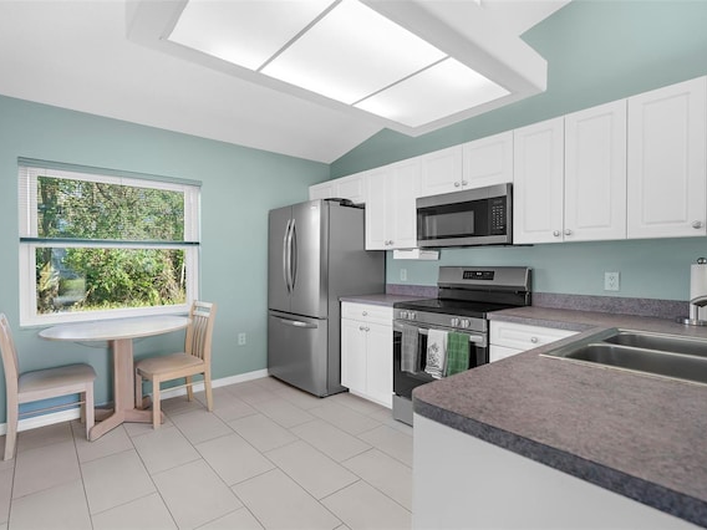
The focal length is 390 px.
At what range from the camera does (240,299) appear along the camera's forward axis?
13.0 ft

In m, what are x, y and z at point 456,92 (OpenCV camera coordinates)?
(0.45, -0.77, 1.73)

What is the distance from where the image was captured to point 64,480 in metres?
2.16

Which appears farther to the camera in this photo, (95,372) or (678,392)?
(95,372)

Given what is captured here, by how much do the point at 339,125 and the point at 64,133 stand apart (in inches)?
93.7

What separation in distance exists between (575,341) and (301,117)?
3113 mm

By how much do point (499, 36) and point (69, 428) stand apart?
3663 mm

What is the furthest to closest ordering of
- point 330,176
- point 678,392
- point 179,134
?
point 330,176
point 179,134
point 678,392

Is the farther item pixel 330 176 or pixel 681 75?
pixel 330 176

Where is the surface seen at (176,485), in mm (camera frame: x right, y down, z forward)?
(-1004, 1248, 2149)

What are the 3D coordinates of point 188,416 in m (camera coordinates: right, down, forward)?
(-1.34, 1.23, 3.09)

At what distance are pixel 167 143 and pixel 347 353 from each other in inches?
100

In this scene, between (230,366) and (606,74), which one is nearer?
(606,74)

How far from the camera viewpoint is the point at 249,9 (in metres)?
1.16

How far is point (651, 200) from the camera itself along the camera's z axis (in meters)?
2.15

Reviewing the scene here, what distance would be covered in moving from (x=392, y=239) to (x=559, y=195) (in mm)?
1423

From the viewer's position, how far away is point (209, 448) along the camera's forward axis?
2574 millimetres

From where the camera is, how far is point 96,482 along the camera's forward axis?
2160 mm

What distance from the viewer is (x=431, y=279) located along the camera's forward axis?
3613mm

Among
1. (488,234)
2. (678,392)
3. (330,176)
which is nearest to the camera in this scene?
(678,392)

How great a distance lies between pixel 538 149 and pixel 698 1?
3.70ft

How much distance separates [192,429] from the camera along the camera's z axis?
284 centimetres

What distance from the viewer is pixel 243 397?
11.6ft
